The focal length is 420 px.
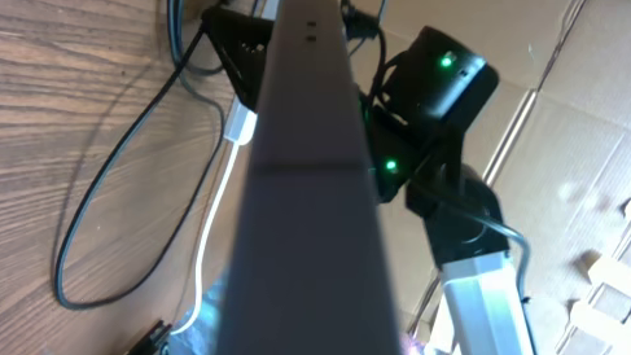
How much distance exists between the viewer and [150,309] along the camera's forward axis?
534mm

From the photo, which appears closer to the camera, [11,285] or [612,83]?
[11,285]

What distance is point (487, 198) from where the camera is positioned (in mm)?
313

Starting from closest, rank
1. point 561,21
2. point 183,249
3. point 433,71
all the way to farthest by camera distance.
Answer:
1. point 433,71
2. point 183,249
3. point 561,21

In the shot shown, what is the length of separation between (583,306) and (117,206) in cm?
98.5

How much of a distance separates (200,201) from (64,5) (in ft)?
1.153

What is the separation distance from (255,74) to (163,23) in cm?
7.5

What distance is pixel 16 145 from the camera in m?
0.224

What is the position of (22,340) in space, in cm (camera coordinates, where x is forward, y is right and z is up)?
(29.9, -21.0, -11.7)

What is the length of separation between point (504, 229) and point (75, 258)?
32.6cm

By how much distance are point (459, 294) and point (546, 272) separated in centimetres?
71.9

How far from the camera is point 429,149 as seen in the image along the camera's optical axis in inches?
12.52

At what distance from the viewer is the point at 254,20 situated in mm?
348

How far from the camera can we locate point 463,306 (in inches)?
13.15

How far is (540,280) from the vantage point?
925 millimetres

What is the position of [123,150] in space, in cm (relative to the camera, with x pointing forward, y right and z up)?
(32.7, -14.9, 2.1)

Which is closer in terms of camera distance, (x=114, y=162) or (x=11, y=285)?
(x=11, y=285)

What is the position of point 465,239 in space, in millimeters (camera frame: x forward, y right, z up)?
(314, 112, -46)

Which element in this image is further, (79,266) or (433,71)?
(79,266)

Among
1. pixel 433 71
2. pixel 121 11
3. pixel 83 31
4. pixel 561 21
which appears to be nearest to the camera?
pixel 83 31

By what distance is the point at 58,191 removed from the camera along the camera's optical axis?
0.272 meters

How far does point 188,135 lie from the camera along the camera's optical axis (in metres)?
0.434

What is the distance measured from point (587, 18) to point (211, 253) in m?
0.823
